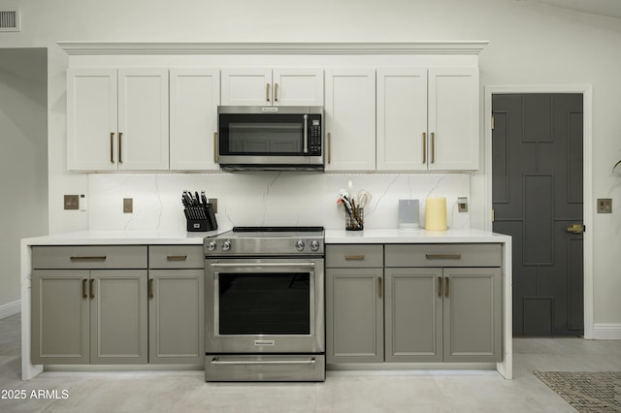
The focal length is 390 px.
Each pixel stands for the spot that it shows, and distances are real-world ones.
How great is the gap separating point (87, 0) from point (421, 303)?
3.60 meters

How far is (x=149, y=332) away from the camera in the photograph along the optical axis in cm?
260

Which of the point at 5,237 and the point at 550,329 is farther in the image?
the point at 5,237

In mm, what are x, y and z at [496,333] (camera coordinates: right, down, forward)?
(1230, 845, 2600)

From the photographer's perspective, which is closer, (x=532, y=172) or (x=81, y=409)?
(x=81, y=409)

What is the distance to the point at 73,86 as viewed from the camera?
116 inches

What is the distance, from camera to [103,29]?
331cm

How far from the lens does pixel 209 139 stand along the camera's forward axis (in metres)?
2.94

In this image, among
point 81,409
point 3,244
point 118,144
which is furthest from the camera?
point 3,244

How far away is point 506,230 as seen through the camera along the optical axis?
335cm

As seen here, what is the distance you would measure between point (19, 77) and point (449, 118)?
4386 mm

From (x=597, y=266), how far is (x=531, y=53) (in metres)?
1.89

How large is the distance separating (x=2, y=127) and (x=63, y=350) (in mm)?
2783

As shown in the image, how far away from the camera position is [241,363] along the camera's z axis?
8.32 ft

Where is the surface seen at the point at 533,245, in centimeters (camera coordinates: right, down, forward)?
(190, 34, 335)

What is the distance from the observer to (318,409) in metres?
2.21

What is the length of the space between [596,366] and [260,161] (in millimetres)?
2783

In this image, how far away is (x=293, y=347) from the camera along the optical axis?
254cm

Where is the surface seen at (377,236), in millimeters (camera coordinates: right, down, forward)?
(456, 200, 2652)

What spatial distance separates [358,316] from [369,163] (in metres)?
1.12

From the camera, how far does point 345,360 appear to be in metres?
2.60

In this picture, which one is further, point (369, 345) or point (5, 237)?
point (5, 237)

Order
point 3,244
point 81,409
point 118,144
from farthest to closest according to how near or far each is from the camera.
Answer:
point 3,244 > point 118,144 > point 81,409
